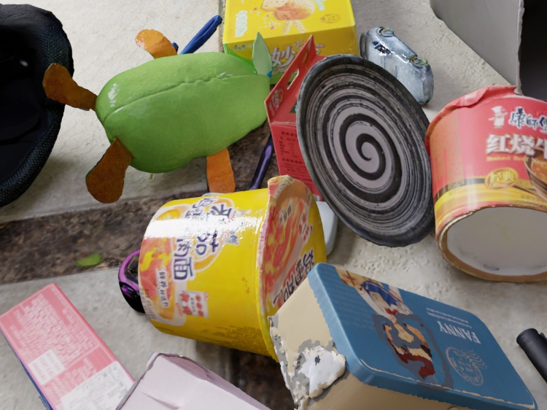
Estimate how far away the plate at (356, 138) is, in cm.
58.9
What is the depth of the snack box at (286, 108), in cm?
63.9
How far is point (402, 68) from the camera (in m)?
0.736
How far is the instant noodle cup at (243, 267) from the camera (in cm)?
52.3
